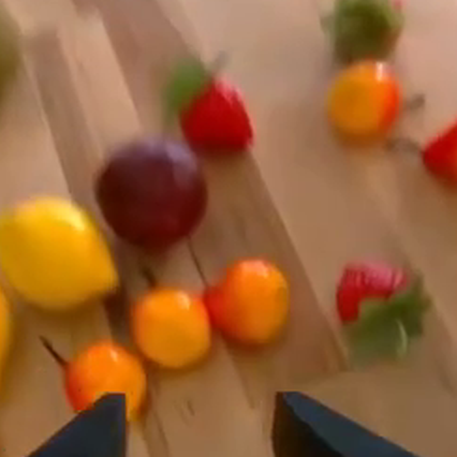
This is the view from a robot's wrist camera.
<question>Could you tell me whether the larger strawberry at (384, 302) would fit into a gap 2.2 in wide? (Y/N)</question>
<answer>Y</answer>
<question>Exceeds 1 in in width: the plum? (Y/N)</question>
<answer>Y</answer>
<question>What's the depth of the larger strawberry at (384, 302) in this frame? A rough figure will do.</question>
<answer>Roughly 9 in</answer>
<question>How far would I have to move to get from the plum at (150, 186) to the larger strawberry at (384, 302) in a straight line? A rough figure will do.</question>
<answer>Roughly 4 in</answer>
